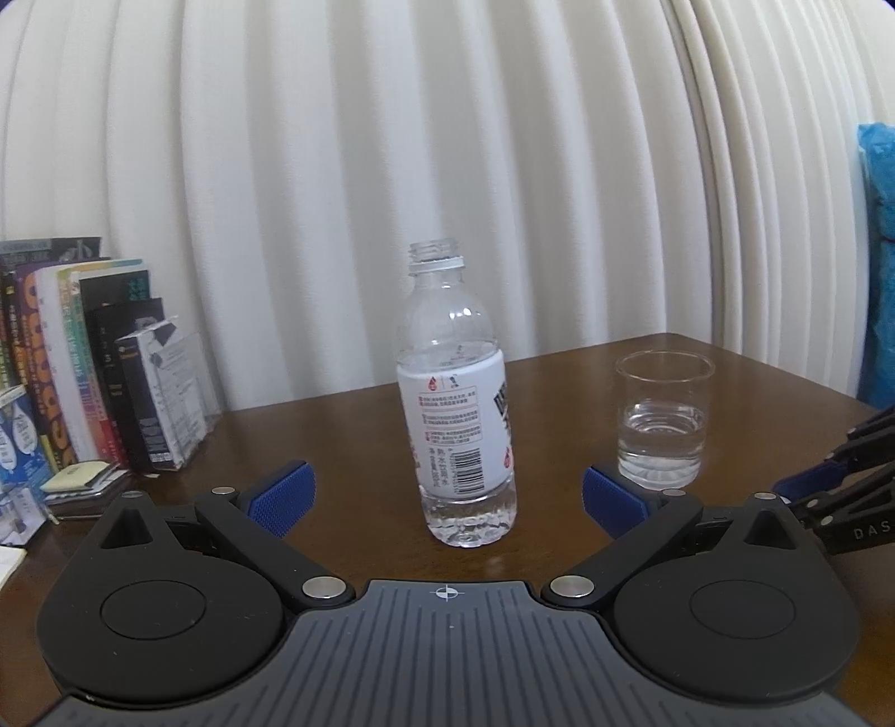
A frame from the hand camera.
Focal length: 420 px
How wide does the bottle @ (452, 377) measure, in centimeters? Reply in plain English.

For the bottle @ (452, 377), the width is 5.6 cm.

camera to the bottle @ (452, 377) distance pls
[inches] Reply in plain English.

The bottle @ (452, 377) sits 8.2 in from the camera.

